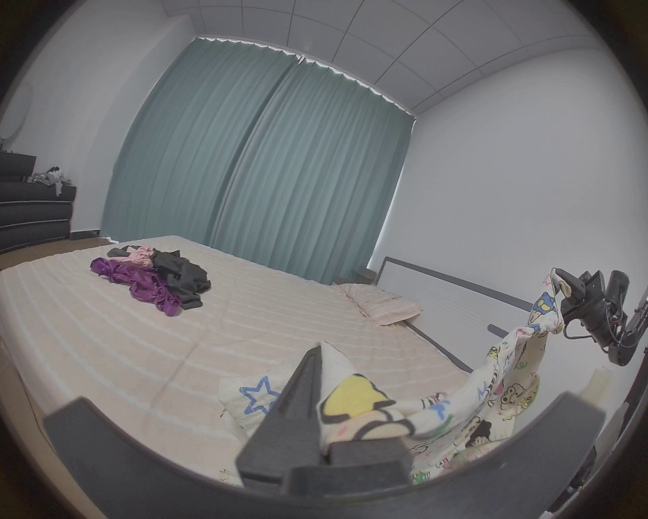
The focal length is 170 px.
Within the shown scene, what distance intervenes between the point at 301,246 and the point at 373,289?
0.840 meters

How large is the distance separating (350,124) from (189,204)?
1.951 meters

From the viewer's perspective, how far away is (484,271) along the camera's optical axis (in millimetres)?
785

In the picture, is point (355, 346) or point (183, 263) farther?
point (355, 346)

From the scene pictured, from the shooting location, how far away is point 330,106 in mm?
1603

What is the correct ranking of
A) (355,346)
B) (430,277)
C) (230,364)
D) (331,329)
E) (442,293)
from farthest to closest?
1. (430,277)
2. (442,293)
3. (331,329)
4. (355,346)
5. (230,364)

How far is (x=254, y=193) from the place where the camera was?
1.612 metres

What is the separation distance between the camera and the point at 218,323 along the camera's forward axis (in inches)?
19.90

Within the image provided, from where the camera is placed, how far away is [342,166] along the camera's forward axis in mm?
1768

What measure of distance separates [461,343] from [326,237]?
151.7cm

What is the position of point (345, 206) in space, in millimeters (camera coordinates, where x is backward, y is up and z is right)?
(-1868, 578, 247)

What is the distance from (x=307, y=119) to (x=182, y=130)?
1.368m

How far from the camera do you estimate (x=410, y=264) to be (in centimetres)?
138.8

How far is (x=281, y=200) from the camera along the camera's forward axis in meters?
1.691

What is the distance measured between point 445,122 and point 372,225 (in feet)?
4.789

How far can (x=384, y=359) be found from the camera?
645 millimetres

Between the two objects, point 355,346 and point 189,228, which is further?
point 189,228

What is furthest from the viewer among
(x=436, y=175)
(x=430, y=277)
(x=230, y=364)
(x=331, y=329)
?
(x=436, y=175)

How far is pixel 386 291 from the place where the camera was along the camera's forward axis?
5.036ft

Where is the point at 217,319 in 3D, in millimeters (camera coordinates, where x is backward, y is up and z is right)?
(-519, -204, -355)

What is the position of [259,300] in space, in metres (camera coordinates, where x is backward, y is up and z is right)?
(-0.802, -0.196, -0.303)

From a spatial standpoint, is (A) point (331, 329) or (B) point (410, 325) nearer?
(A) point (331, 329)

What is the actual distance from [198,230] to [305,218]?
1116 mm
